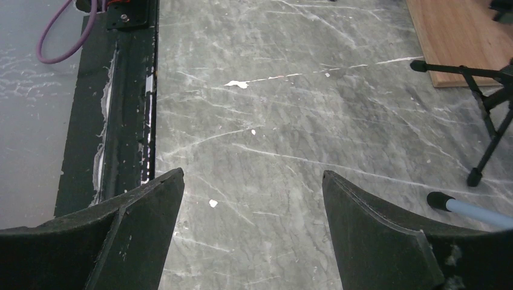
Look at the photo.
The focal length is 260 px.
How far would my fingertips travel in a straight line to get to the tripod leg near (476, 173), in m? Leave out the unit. 0.301
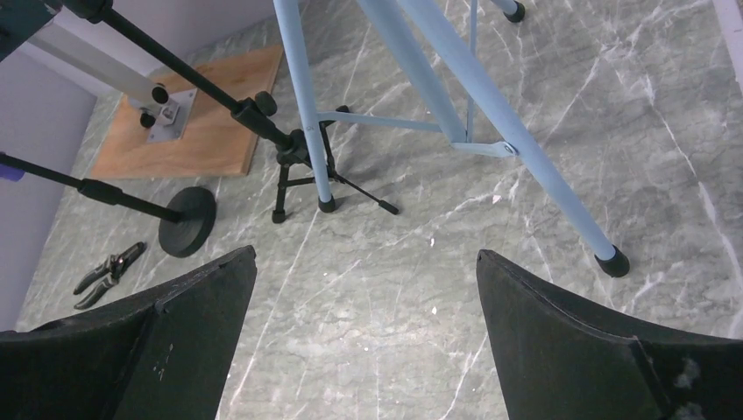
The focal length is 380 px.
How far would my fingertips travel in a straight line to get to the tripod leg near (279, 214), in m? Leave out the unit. 0.343
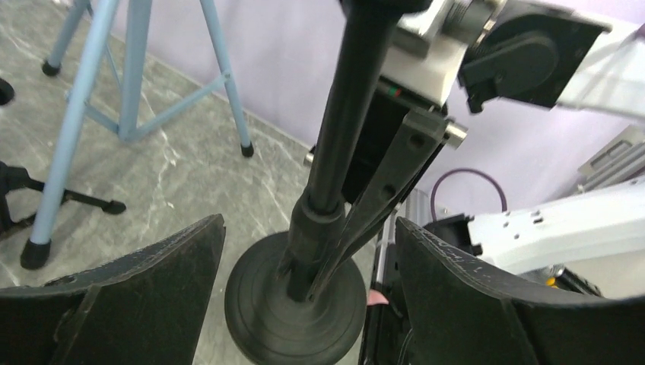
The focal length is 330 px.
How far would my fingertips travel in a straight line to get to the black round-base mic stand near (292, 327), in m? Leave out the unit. 0.116
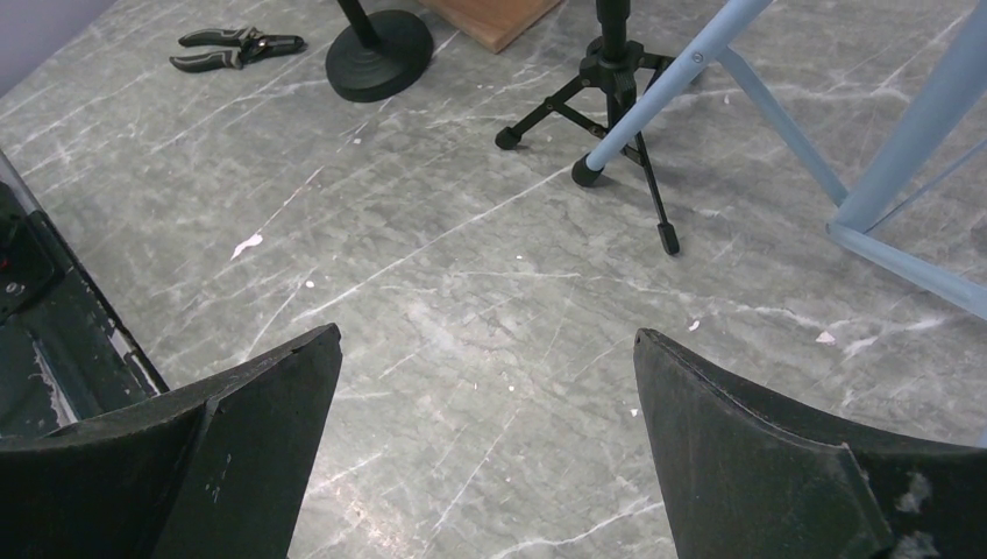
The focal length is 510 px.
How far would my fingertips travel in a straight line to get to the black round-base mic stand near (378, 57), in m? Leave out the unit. 0.414
